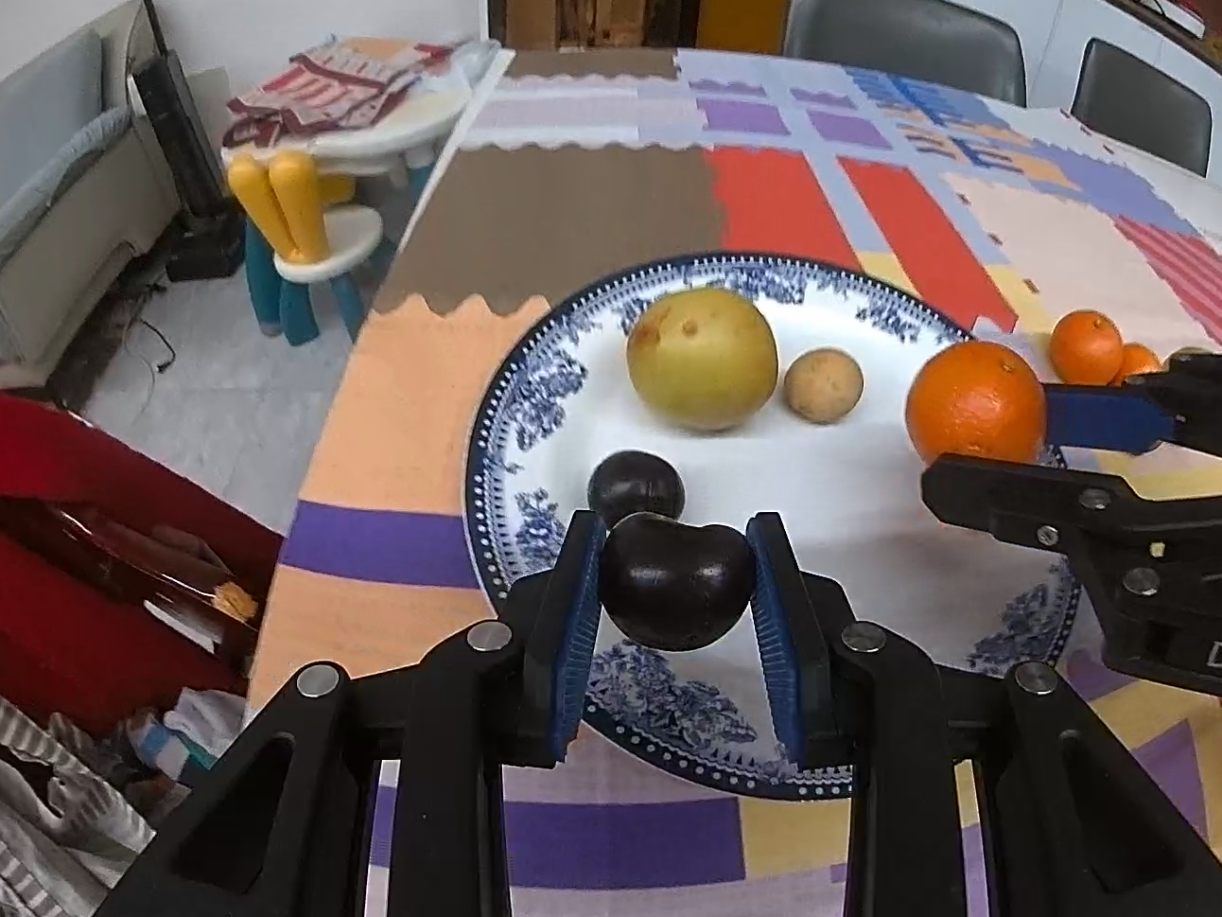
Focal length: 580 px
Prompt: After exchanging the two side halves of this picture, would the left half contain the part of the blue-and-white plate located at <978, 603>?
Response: Yes.

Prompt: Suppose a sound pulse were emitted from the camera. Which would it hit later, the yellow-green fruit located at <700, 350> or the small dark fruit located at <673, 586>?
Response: The yellow-green fruit.

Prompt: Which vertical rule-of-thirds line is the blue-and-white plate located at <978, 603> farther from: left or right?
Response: Left.

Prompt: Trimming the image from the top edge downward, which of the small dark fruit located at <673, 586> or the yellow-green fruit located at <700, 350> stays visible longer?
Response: The small dark fruit.

